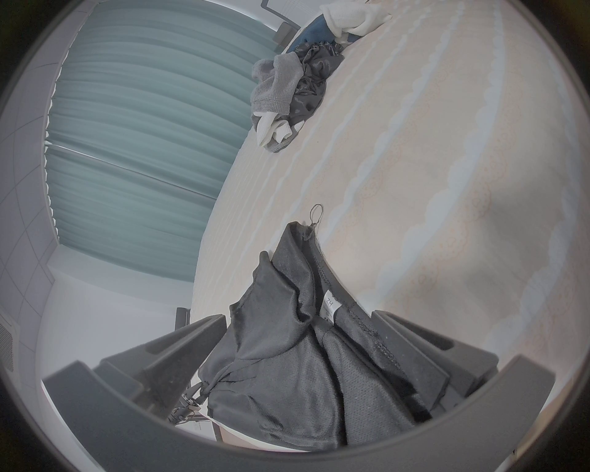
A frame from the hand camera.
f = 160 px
camera-nearest of the point at column 203, row 125 and the point at column 205, row 215: The point at column 203, row 125.
farther target (the point at column 355, row 198, the point at column 399, row 185): The point at column 355, row 198.
point-to-point distance the point at column 355, row 198–the point at column 178, row 234: 221.3 centimeters.
Euclidean distance the point at column 274, row 292 to the point at column 205, row 215: 187.1 centimeters.
viewer distance to the point at column 208, row 266: 69.4 centimeters.
camera range to the point at column 274, row 292: 17.4 centimeters.
the point at column 178, row 234 distance to camera: 174.6 centimeters.
